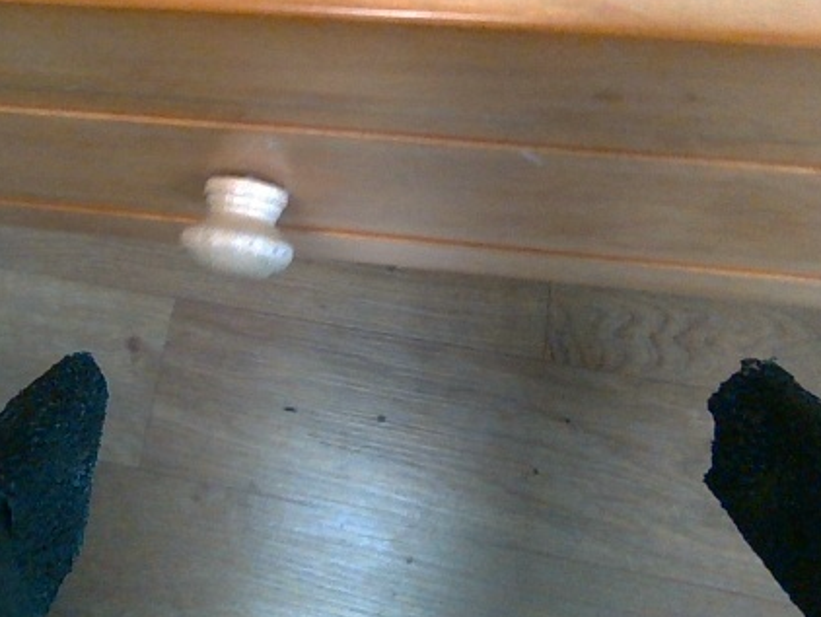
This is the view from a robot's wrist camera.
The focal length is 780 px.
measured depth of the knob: 16.6 centimeters
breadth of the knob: 1.9 centimeters
